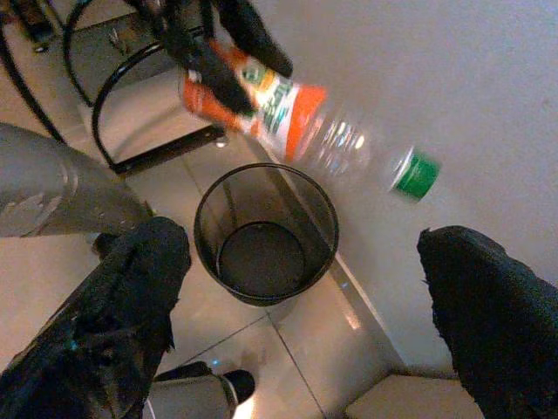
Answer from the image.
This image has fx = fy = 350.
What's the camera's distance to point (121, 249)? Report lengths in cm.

7.9

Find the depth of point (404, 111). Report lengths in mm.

430

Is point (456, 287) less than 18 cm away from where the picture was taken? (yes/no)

yes

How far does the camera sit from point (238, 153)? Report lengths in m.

0.911

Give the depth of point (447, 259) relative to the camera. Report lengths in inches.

3.5

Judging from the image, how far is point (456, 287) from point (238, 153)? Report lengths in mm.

853

